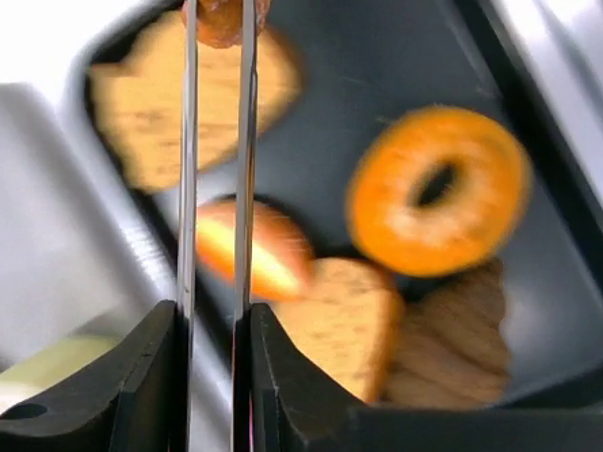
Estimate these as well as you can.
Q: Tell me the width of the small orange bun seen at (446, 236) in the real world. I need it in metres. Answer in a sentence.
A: The small orange bun seen at (446, 236) measures 0.088 m across.
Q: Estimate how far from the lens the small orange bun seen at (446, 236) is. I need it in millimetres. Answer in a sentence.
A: The small orange bun seen at (446, 236) lies at roughly 290 mm from the camera.
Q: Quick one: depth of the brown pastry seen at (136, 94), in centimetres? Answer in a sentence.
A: The range from the camera to the brown pastry seen at (136, 94) is 32.5 cm.
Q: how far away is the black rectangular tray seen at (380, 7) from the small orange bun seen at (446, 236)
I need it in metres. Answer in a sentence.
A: The vector from the small orange bun seen at (446, 236) to the black rectangular tray seen at (380, 7) has a length of 0.139 m.
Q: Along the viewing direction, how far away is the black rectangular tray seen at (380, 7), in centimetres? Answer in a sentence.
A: The black rectangular tray seen at (380, 7) has a depth from the camera of 30.9 cm.
